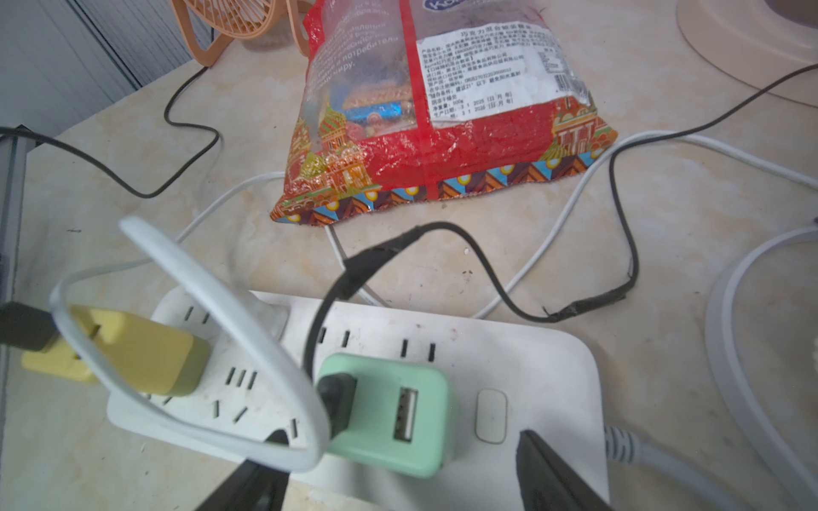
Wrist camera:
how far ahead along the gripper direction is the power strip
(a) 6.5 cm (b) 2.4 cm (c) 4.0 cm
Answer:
(b) 2.4 cm
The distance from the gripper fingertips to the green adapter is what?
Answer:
2.2 cm
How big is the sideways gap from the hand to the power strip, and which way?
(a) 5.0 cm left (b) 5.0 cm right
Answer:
(b) 5.0 cm right
